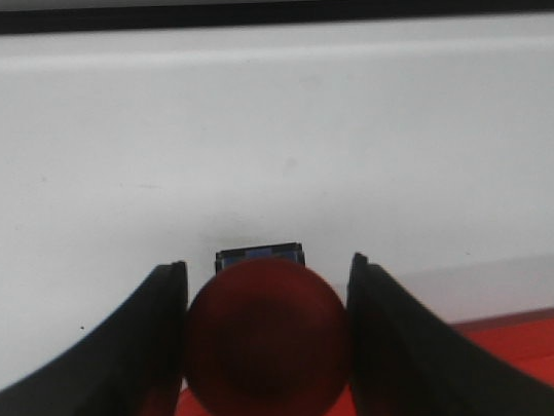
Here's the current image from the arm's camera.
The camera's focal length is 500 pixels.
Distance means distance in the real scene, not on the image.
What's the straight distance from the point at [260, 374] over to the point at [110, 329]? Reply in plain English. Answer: They're about 1.3 inches apart.
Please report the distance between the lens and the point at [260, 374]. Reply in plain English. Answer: Looks like 4.2 inches.
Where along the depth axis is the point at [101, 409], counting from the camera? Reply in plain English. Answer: Looks like 2.7 inches.
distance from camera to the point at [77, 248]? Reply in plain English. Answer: 10.5 inches.
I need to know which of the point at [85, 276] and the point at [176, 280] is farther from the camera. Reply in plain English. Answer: The point at [85, 276] is the more distant one.
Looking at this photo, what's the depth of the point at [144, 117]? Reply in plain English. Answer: The camera is 11.1 inches from the point at [144, 117].
